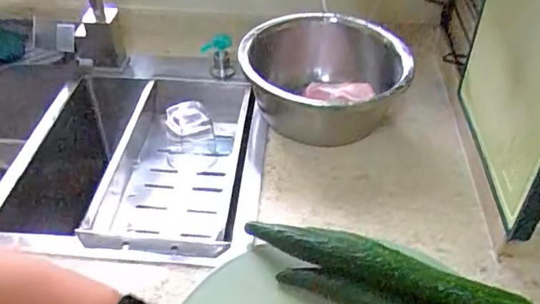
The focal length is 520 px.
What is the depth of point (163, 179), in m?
0.669
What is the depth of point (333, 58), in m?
0.668
